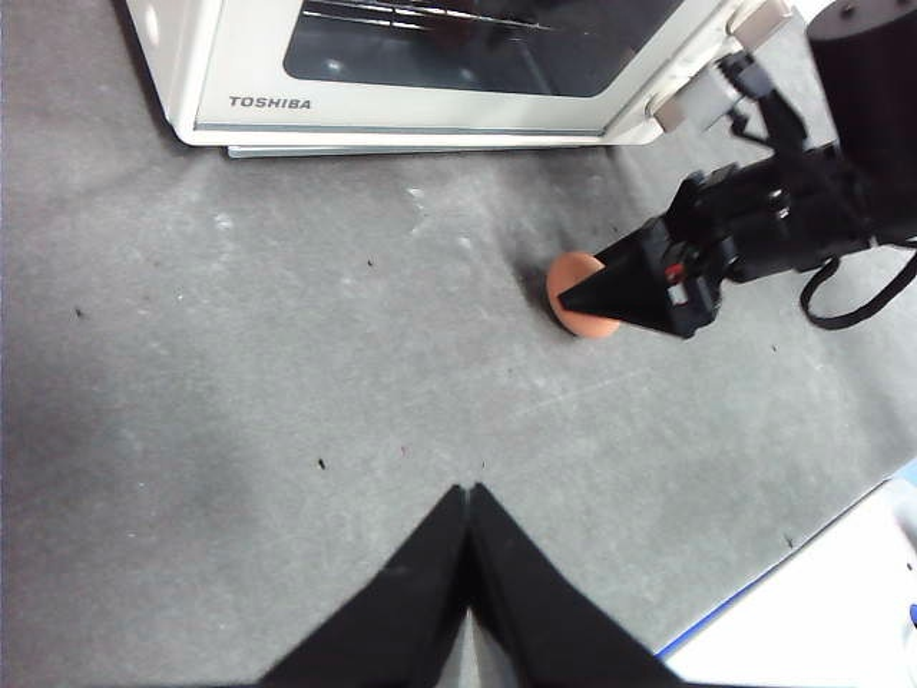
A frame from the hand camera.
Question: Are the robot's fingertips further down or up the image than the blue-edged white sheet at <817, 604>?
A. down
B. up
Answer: B

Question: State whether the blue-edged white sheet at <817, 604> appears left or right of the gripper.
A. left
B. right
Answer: B

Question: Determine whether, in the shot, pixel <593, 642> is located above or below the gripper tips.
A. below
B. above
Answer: A

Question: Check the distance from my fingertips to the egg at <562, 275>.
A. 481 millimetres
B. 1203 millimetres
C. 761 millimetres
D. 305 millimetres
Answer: D

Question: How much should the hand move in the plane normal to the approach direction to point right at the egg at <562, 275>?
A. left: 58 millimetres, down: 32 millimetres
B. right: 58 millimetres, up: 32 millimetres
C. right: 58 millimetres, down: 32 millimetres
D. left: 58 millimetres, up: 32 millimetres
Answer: C

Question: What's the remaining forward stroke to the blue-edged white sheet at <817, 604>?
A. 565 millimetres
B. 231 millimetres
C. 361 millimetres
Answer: B

